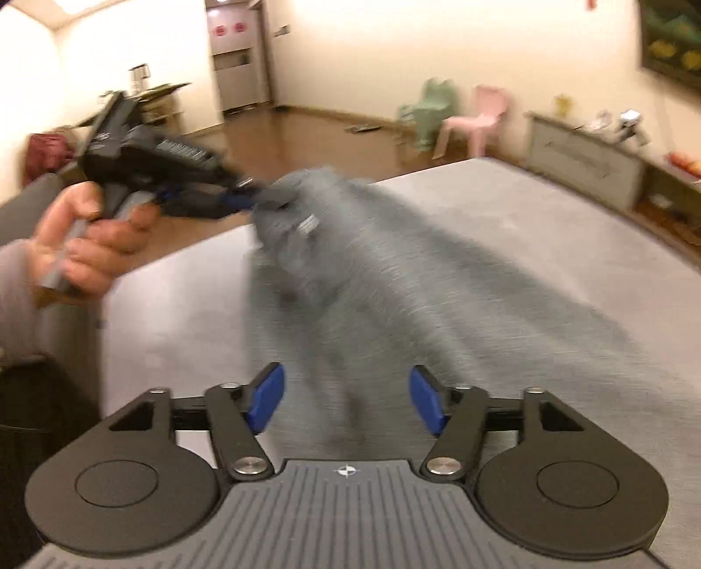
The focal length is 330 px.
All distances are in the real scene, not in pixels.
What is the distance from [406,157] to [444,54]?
85.2cm

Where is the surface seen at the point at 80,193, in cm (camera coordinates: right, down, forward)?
(-19.3, -7.3, 16.6)

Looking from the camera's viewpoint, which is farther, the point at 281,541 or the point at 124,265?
the point at 124,265

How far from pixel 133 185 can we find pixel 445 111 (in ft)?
7.766

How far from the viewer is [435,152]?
208.4 cm

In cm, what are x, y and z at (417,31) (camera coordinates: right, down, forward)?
(48.1, -196.0, 181.1)

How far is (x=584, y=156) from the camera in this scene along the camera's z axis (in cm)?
111.3

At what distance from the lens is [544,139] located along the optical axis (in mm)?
1254

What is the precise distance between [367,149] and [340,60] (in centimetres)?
128.6

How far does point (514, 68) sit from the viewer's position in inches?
56.66

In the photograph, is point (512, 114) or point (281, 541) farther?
point (512, 114)

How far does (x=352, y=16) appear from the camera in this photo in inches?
85.36

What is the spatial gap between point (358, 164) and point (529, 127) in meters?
1.045

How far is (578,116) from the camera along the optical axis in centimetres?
126.8

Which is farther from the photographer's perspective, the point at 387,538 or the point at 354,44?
the point at 354,44

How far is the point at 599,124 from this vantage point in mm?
1155

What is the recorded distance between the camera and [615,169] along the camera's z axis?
1.005 metres

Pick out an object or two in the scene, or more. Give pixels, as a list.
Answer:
- desk (569,218)
- grey garment (394,280)
